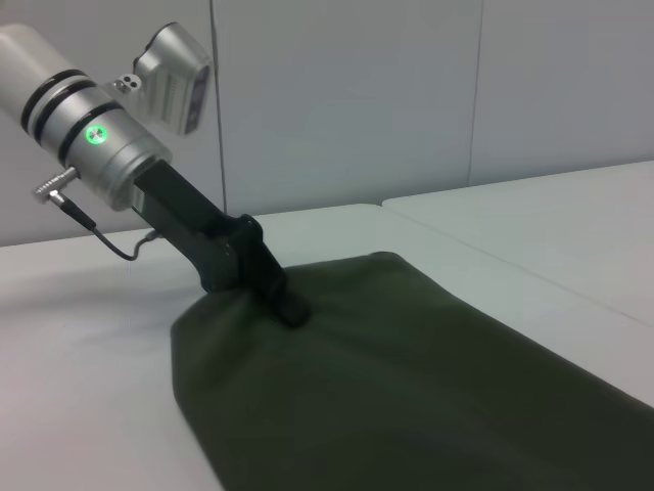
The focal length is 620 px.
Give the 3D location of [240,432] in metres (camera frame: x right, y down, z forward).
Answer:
(-0.053, 0.106, 0.356)

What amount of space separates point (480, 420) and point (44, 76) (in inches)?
14.30

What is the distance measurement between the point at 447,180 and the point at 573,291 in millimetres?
417

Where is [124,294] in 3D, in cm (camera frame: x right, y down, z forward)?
(-18.7, 4.3, 55.7)

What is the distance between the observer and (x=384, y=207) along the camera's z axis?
2.769 ft

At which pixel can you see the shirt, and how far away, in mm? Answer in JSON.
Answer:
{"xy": [409, 388], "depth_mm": 392}

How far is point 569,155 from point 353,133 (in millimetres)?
411

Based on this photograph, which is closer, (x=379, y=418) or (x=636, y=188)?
(x=379, y=418)

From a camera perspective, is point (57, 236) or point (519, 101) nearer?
point (57, 236)

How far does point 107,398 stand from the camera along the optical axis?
1.307ft

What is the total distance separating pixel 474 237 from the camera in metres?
0.708

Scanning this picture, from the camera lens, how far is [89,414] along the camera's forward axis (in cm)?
38.1

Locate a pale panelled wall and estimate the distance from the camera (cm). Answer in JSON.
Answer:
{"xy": [347, 92], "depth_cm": 82.3}

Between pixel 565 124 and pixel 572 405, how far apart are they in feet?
2.401

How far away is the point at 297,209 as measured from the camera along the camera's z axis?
84.5 cm

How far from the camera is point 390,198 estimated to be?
907 mm

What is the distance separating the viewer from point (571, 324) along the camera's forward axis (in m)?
0.487

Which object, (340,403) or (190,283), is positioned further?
(190,283)

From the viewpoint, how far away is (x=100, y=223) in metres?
0.734
